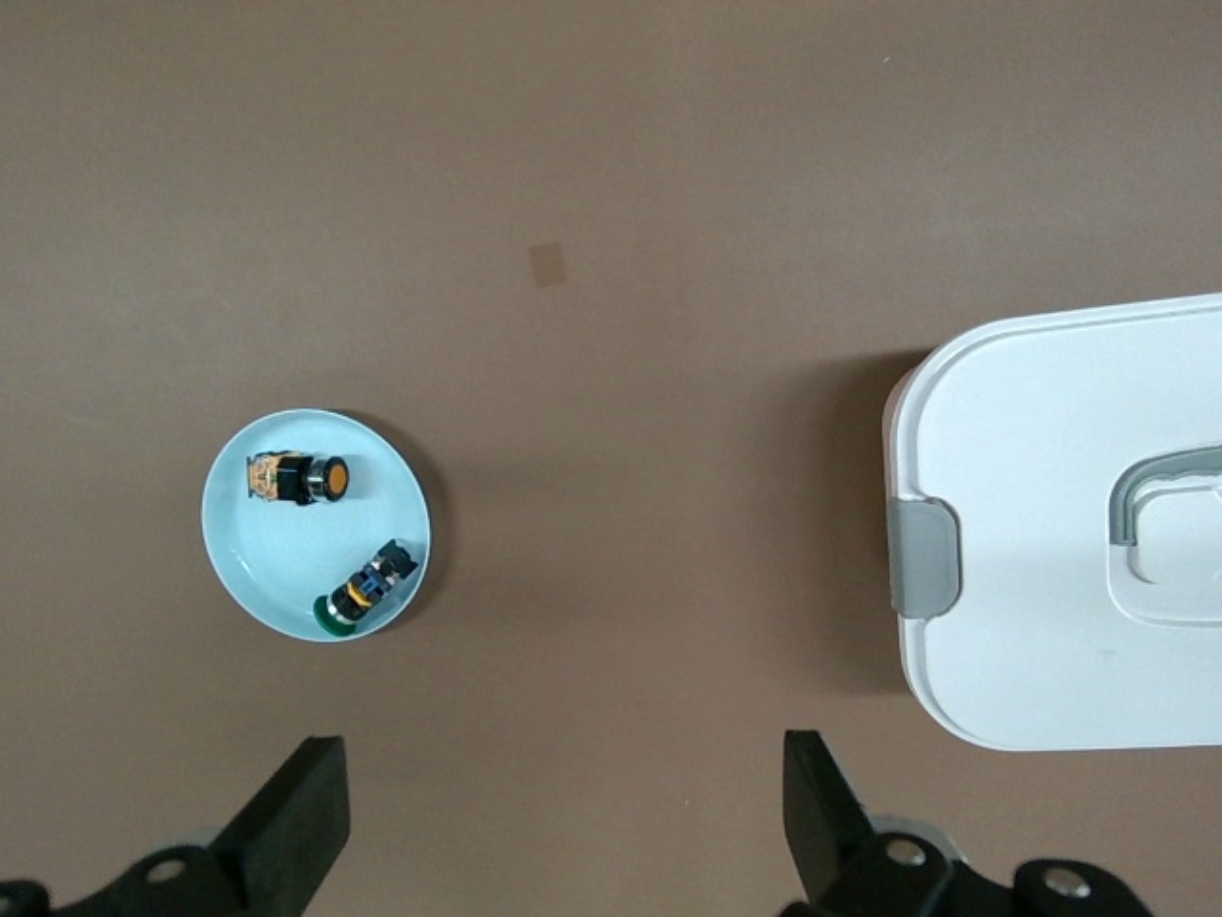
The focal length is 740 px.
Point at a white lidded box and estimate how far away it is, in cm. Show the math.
Position in the image: (1070, 516)
Opposite edges: (1053, 314), (1053, 749)
Apparent span = 749 - 314 = 435 px
True span ~ 23.4 cm
Depth = focal length * true span / apparent span = 740 * 23.4 / 435 = 39.8 cm
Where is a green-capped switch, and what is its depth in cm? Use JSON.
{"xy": [367, 589], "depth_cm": 55.1}
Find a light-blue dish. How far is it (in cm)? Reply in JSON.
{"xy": [239, 554], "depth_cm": 59.1}
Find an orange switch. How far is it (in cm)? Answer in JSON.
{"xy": [302, 478], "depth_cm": 54.8}
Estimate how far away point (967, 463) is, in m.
0.382
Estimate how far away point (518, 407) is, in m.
0.555
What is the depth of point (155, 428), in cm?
58.8
